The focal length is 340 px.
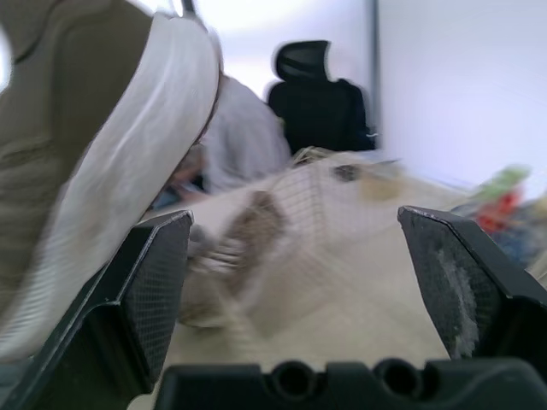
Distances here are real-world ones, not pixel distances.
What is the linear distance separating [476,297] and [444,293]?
1.1cm

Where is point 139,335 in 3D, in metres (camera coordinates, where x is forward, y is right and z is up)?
(0.064, -0.026, -0.025)

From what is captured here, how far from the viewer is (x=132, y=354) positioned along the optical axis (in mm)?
64

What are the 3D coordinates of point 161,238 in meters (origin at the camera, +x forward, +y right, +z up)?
(0.079, -0.026, -0.008)

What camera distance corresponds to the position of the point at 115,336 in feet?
0.201

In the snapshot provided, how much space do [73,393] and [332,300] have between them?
0.416 meters

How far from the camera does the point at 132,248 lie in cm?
7.1

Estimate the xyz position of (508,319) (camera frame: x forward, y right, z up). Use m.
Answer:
(0.059, 0.043, -0.021)

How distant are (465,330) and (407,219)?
39 mm

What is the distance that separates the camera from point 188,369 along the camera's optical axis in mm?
52

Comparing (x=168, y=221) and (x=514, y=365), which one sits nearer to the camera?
(x=514, y=365)

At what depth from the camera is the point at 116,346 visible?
62mm

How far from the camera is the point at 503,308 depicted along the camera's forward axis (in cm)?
5.9

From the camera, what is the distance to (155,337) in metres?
0.072

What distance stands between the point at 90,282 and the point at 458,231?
0.078 m

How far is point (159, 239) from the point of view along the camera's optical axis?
78 millimetres

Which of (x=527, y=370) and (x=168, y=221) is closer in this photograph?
(x=527, y=370)

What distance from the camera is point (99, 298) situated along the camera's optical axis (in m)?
0.060

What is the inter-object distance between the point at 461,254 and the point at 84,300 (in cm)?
7.6
